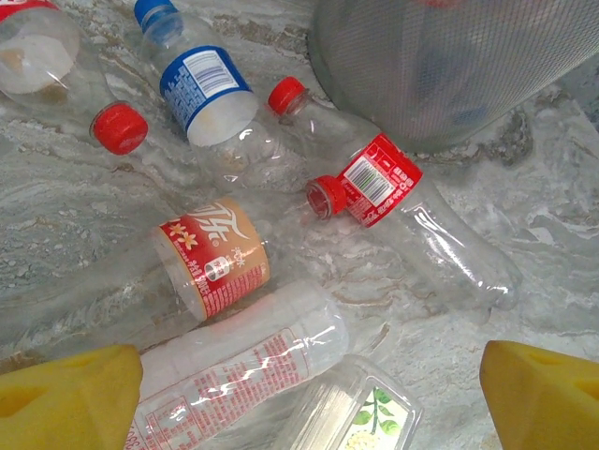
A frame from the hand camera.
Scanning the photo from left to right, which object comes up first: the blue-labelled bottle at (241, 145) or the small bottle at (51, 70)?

the small bottle

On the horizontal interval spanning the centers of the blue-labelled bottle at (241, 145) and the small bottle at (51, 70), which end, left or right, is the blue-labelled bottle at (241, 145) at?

right

